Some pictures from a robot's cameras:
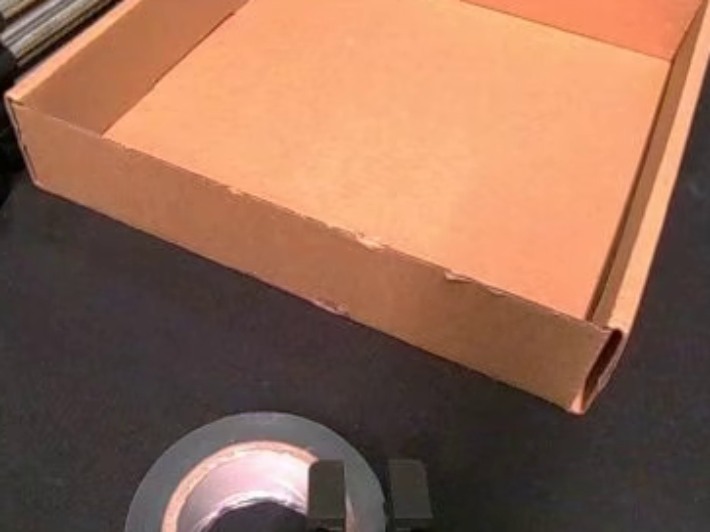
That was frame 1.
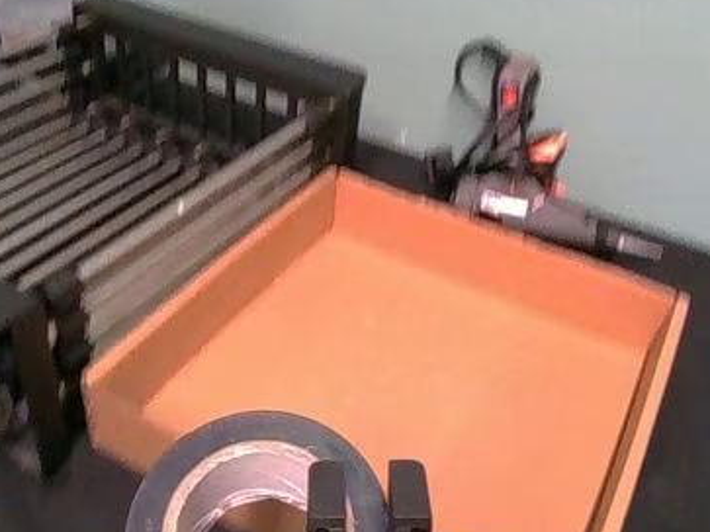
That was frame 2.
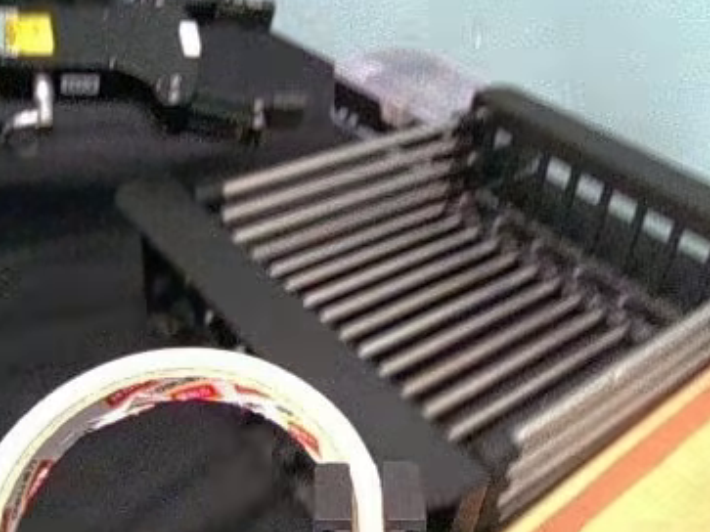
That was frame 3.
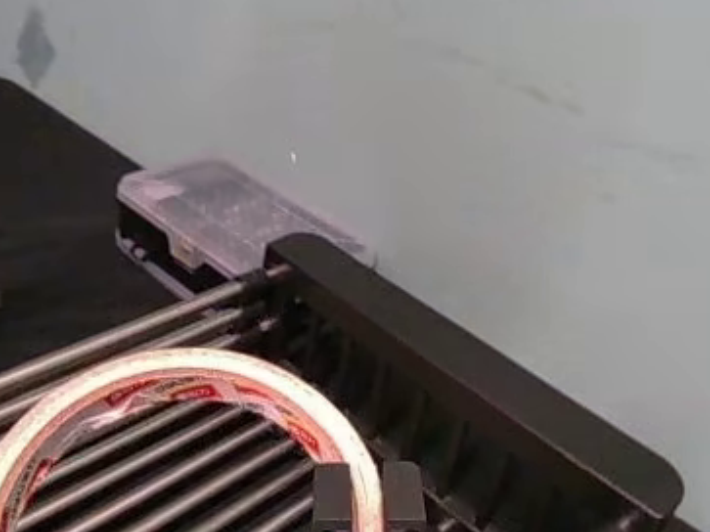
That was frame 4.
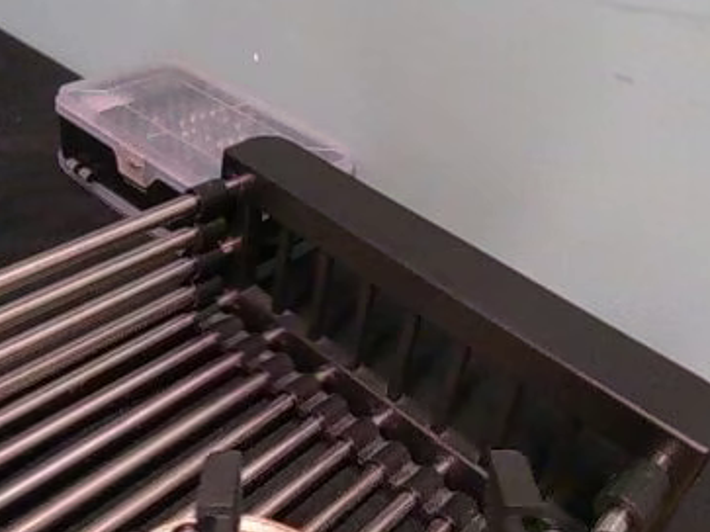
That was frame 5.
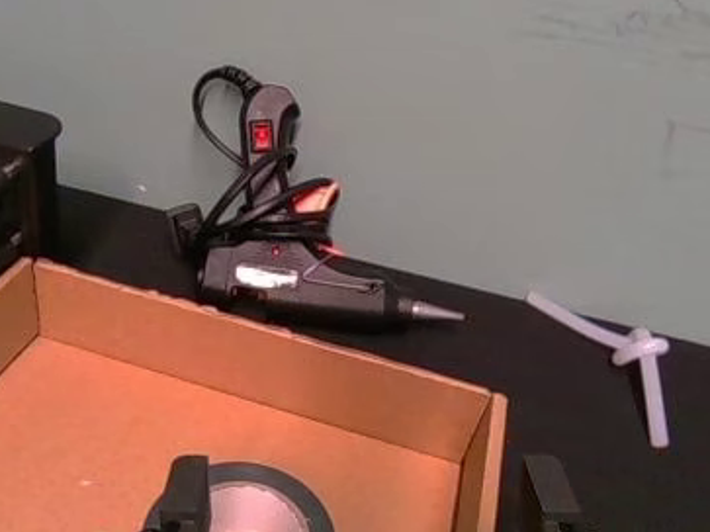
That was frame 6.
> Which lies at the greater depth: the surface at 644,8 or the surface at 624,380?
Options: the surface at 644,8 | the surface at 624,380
the surface at 624,380
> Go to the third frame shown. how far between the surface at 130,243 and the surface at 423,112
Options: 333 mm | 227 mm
227 mm
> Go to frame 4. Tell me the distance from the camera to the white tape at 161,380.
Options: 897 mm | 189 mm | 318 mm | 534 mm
189 mm
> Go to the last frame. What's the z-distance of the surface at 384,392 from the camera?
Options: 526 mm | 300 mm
300 mm
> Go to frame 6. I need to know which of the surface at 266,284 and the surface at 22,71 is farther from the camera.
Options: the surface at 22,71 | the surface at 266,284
the surface at 22,71
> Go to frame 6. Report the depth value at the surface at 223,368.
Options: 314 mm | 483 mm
314 mm
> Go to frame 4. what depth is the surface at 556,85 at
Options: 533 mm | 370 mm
370 mm
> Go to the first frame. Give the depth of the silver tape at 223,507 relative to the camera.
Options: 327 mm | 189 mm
189 mm
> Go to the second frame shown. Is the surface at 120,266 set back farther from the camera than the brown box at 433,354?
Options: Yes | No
No
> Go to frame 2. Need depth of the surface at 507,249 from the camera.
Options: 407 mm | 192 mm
407 mm
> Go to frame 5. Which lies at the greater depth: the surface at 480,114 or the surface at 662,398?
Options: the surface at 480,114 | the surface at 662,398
the surface at 480,114
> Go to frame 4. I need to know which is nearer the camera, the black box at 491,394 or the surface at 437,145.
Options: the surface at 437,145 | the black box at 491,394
the black box at 491,394
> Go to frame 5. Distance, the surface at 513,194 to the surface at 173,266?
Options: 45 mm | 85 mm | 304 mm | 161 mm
161 mm
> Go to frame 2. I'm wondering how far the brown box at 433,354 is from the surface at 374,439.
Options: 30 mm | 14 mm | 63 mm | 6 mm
63 mm
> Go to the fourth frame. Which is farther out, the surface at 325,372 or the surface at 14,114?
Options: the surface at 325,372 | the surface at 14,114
the surface at 14,114
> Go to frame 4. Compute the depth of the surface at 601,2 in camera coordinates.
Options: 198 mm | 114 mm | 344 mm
344 mm
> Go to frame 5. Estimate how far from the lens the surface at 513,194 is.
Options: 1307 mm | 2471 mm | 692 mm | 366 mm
366 mm
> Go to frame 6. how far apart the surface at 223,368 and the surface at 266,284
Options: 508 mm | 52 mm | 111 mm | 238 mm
52 mm
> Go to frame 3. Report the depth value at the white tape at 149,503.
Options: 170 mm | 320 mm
320 mm
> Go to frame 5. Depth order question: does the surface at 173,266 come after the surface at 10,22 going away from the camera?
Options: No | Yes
No
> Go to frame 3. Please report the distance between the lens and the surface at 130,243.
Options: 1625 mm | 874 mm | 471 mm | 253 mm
471 mm
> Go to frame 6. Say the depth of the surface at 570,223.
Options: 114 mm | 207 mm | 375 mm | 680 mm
375 mm
